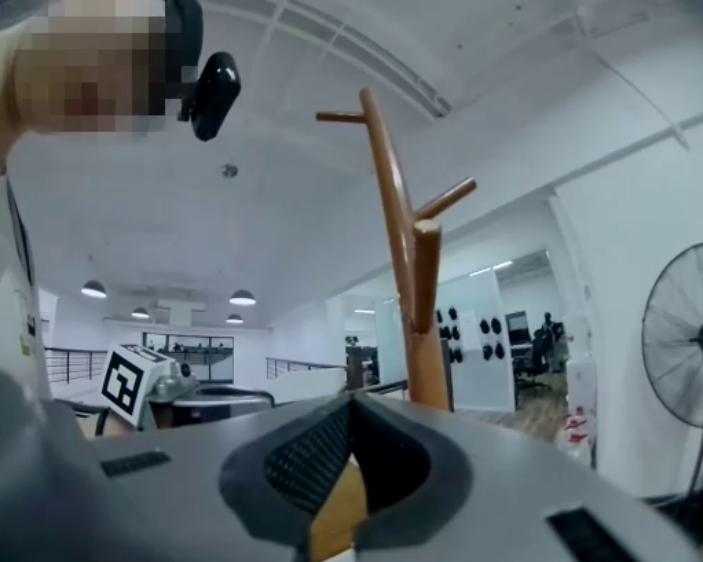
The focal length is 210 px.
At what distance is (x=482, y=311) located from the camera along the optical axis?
3.12m

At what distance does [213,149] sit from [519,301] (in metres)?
7.84

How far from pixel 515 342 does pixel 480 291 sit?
394.0 cm

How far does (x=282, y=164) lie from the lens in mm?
2476

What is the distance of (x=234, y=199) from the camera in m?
2.89

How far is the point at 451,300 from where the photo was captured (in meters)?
3.65

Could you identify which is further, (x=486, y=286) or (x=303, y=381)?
(x=486, y=286)

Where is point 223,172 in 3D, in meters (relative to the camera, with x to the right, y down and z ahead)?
(-1.232, -1.054, 1.703)

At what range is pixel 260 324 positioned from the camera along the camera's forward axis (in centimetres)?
595.5

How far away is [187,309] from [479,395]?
24.002 ft

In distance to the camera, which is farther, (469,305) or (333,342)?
(333,342)

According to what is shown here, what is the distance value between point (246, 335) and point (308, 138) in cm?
559.4

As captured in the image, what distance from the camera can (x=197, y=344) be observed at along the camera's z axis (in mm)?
5349

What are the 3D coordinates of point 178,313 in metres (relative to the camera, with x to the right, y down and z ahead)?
(-4.960, 0.905, 4.909)

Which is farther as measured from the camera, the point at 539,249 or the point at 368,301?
the point at 368,301

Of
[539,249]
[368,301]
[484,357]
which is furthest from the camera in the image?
[368,301]

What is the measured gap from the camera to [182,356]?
5071 millimetres

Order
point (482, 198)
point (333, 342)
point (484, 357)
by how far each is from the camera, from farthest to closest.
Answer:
point (333, 342) > point (484, 357) > point (482, 198)

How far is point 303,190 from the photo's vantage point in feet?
9.68

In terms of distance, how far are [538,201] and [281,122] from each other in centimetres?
259.9

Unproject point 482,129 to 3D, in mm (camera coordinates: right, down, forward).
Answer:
(1145, -1353, 1424)

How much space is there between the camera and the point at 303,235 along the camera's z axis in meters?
4.03

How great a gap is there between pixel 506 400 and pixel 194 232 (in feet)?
20.18
